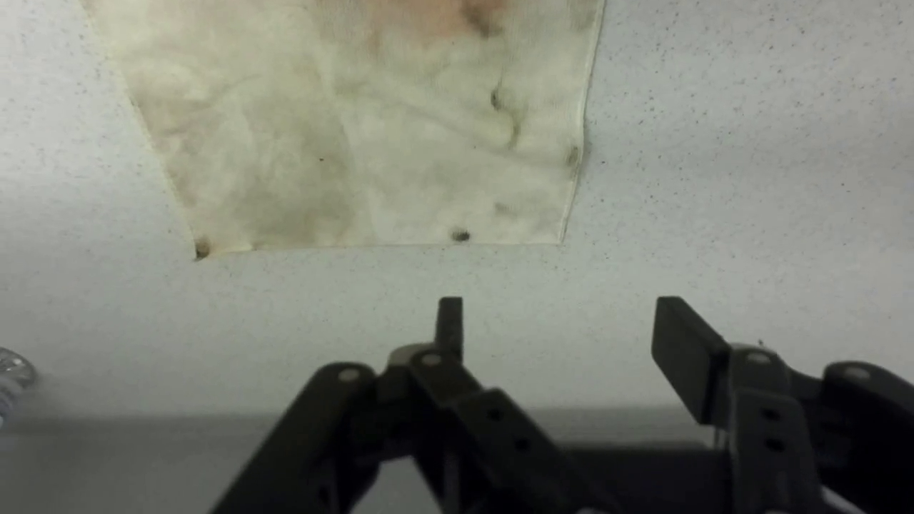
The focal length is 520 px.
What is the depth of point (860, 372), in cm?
11.3
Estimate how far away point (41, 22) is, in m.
0.310
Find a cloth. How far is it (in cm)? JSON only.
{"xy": [363, 122], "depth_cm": 34.8}
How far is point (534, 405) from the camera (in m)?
0.604
